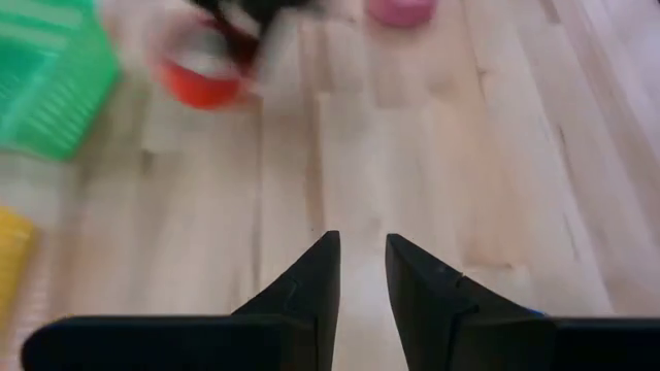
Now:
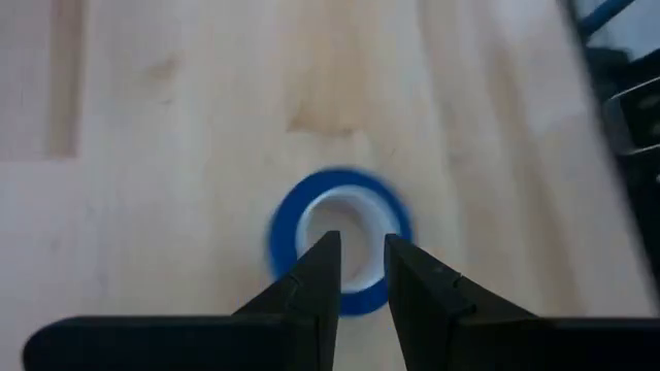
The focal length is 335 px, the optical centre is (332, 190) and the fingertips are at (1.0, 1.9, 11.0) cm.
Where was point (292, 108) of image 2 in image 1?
[463, 244]
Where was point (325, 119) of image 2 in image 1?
[491, 252]
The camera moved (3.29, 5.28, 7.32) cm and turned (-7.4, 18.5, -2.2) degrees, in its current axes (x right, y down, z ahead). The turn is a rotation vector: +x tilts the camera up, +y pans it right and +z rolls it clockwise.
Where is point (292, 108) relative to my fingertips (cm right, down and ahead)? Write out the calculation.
Same point in image 1: (463, 244)
Lens distortion: small
With the camera's turn undone = (463, 244) rotated by (7.4, -18.5, 2.2) degrees = (347, 200)
Parallax in y = 200 - 108 = 92 px
Pixels from centre = 200 - 190 = 10 px
Depth = (focal length × move down - pixels from centre × move ahead) / parallax = (335 × 5.28 - 10 × 7.32) / 92 = (1768.8 - 73.2) / 92 = 1695.6 / 92 = 18.4 cm
Right of the camera = (x - centre x) × depth / focal length = (292 - 332) × 18.4 / 335 = -2.2 cm
Down from the camera = (y - centre y) × depth / focal length = (108 - 190) × 18.4 / 335 = -4.5 cm
Offset = (right, down, depth) - fingertips = (-2.2, -4.5, 18.4) - (1.0, 1.9, 11.0) = (-3.2, -6.4, 7.4) cm
Would closing now pinch that exact spot? no
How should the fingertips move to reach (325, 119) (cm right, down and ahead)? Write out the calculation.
Same point in image 1: (491, 252)
Lens distortion: small
With the camera's turn undone = (491, 252) rotated by (7.4, -18.5, 2.2) degrees = (370, 208)
Parallax in y = 208 - 119 = 89 px
Pixels from centre = 208 - 190 = 18 px
Depth = (focal length × move down - pixels from centre × move ahead) / parallax = (335 × 5.28 - 18 × 7.32) / 89 = (1768.8 - 131.76) / 89 = 1637.04 / 89 = 18.4 cm
Right of the camera = (x - centre x) × depth / focal length = (325 - 332) × 18.4 / 335 = -0.4 cm
Down from the camera = (y - centre y) × depth / focal length = (119 - 190) × 18.4 / 335 = -3.9 cm
Offset = (right, down, depth) - fingertips = (-0.4, -3.9, 18.4) - (1.0, 1.9, 11.0) = (-1.4, -5.8, 7.4) cm
Would closing now pinch that exact spot? no
